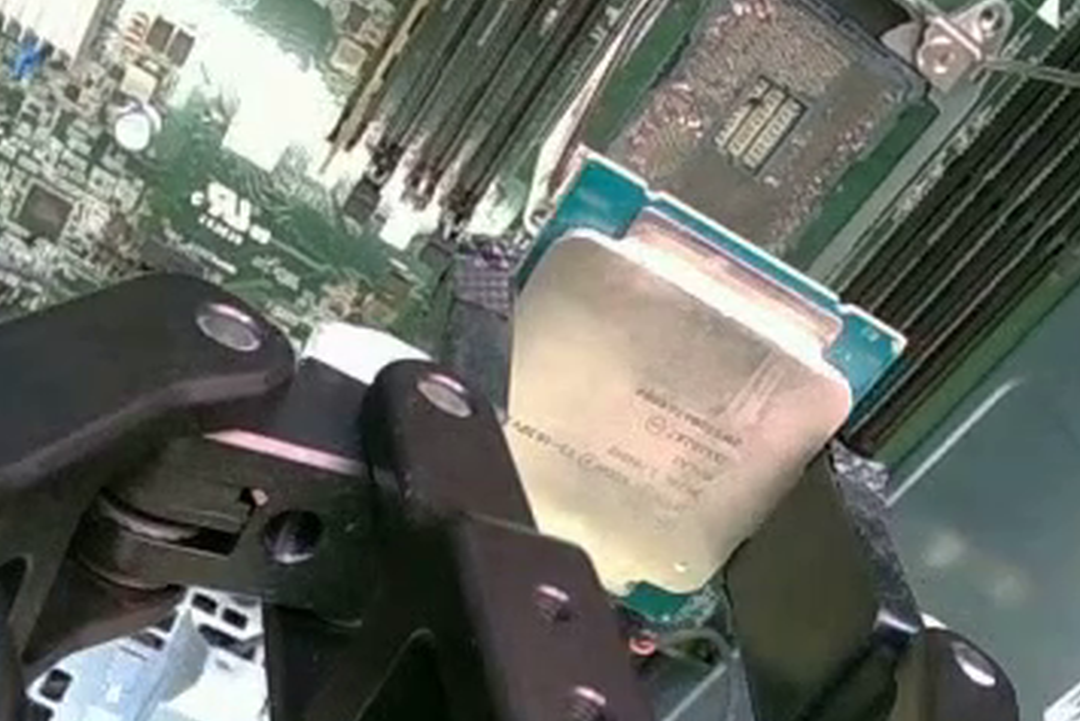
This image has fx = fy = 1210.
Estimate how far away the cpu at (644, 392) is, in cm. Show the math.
Physical size ~ 4.2 cm
Edges: (512, 309), (792, 486)
Size in the image = sqrt((792 - 512)**2 + (486 - 309)**2) = 331 px
Depth = focal length * physical size / size in the image = 1210 * 4.2 / 331 = 15.4 cm
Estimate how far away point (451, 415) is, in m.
0.109
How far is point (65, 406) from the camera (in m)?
0.086
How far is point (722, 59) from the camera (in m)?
0.268
